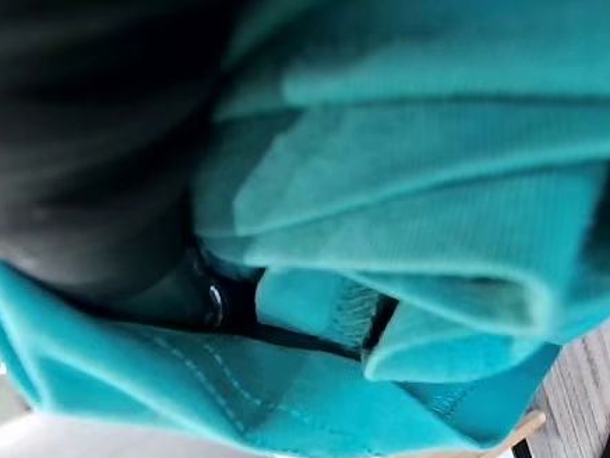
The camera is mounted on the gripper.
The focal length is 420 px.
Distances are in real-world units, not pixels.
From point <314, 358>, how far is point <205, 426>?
About 2.3 centimetres
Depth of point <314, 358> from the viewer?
About 7.9 centimetres
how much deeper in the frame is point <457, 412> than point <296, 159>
About 2.9 centimetres
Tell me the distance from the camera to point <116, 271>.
About 6.8 centimetres
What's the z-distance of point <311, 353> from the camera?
About 7.9 centimetres
